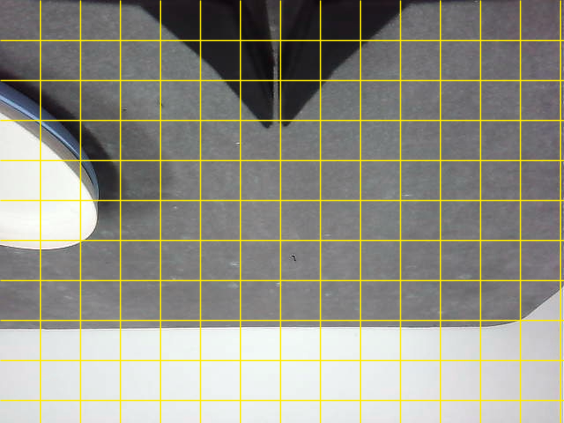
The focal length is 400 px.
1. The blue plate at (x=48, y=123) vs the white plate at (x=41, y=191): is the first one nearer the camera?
yep
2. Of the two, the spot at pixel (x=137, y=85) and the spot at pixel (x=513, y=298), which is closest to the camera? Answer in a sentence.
Between the spot at pixel (x=137, y=85) and the spot at pixel (x=513, y=298), the one that comes first in depth is the spot at pixel (x=137, y=85).
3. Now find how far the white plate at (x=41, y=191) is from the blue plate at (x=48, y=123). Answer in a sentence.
Measured point to point, the blue plate at (x=48, y=123) and the white plate at (x=41, y=191) are 120 mm apart.
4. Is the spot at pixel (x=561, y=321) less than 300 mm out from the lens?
nope
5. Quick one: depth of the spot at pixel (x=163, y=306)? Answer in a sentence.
Measured from the camera, the spot at pixel (x=163, y=306) is 644 mm away.
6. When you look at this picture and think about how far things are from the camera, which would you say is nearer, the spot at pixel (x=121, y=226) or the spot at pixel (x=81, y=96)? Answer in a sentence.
Between the spot at pixel (x=121, y=226) and the spot at pixel (x=81, y=96), the one more in the foreground is the spot at pixel (x=81, y=96).
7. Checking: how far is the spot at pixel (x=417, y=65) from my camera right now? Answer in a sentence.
The picture puts the spot at pixel (x=417, y=65) at a depth of 252 mm.
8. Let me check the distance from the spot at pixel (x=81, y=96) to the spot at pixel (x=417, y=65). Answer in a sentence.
The real-world distance between the spot at pixel (x=81, y=96) and the spot at pixel (x=417, y=65) is approximately 226 mm.
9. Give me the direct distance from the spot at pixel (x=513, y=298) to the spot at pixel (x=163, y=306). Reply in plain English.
Straight-line distance, the spot at pixel (x=513, y=298) to the spot at pixel (x=163, y=306): 523 mm.
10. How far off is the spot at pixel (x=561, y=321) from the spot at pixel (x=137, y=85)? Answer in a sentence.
The real-world distance between the spot at pixel (x=137, y=85) and the spot at pixel (x=561, y=321) is approximately 751 mm.
